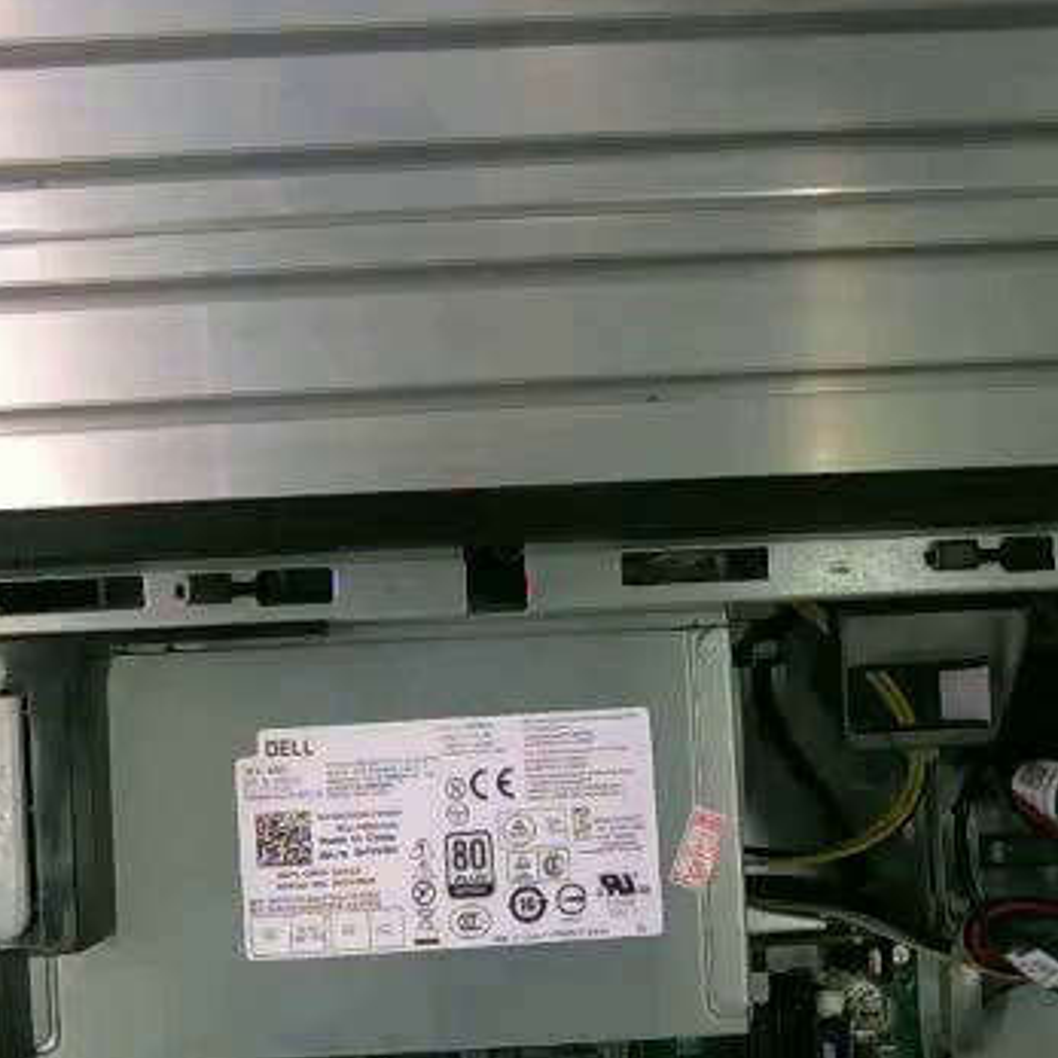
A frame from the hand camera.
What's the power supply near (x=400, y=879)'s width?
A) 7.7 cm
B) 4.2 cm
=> A
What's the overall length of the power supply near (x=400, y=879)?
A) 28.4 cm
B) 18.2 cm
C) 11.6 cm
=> C
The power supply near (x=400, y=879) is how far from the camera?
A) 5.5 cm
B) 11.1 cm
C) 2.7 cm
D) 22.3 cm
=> D
